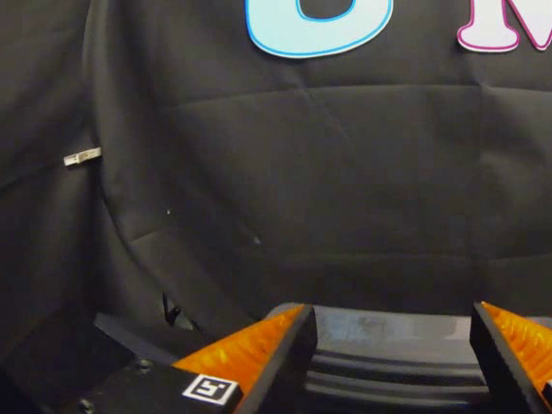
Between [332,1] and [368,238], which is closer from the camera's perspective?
[332,1]

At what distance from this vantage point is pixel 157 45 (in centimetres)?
48.0

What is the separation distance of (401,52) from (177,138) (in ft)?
1.290

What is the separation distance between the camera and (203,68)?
460 mm

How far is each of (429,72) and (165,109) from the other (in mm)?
435

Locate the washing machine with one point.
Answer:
(387, 395)

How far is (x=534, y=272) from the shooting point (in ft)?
1.246

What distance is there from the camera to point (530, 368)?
0.070 metres

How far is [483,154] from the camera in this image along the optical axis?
350 mm

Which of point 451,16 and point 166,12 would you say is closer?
point 451,16

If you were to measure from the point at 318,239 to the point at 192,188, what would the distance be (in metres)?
0.248

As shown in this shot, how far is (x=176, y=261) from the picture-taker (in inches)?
26.67

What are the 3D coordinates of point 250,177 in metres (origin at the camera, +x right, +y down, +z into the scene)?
(-0.041, -0.051, 0.505)

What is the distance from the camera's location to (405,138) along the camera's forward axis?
385 mm

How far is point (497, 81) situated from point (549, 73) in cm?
8.2

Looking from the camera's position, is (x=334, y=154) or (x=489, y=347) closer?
(x=489, y=347)

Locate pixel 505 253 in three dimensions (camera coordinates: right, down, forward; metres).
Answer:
(0.343, 0.091, 0.390)

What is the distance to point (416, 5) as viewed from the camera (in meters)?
0.302
